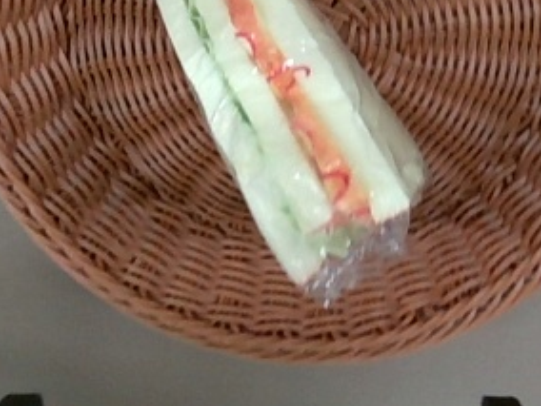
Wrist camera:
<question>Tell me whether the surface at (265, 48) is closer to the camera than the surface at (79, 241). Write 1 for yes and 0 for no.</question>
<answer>1</answer>
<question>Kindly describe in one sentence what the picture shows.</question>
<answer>The picture shows a sandwich in clear plastic wrapping lying in a brown wicker basket on a grey surface.</answer>
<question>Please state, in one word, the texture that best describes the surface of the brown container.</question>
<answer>Woven</answer>
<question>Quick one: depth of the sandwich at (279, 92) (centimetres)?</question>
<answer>25.6 cm</answer>
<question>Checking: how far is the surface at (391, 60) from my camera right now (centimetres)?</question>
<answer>32.3 cm</answer>
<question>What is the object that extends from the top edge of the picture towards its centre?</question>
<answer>A wrapped sandwich</answer>
